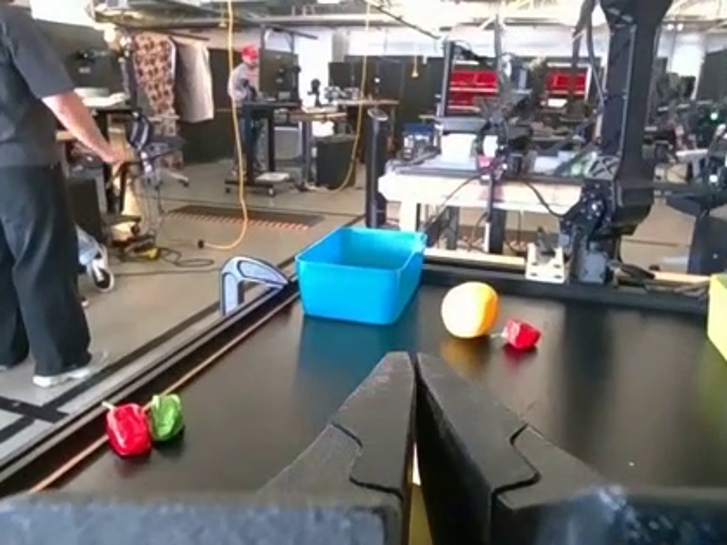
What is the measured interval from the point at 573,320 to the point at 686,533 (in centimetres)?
63.6

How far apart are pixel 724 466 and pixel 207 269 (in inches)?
127.95

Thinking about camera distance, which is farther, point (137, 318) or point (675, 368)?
point (137, 318)

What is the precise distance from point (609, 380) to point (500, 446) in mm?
476

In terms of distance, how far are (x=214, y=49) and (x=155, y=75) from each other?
0.60 meters

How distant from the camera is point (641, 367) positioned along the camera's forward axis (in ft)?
1.70

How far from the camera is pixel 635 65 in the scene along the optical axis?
0.64 m

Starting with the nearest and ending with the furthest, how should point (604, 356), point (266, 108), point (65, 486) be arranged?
point (65, 486) → point (604, 356) → point (266, 108)

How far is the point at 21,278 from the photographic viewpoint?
1.95 m

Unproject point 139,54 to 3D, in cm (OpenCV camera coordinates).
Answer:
(-164.5, -160.1, 415.0)

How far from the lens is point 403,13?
3.84 metres

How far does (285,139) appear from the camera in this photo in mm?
4967

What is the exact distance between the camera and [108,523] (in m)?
0.03

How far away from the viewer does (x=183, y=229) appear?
3.97 metres

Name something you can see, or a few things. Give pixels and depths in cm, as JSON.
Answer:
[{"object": "table", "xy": [554, 410], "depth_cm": 44.5}]

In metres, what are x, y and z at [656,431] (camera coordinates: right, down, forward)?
(0.221, 0.120, 0.418)

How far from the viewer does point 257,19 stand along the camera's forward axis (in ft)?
14.46

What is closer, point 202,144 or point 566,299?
point 566,299
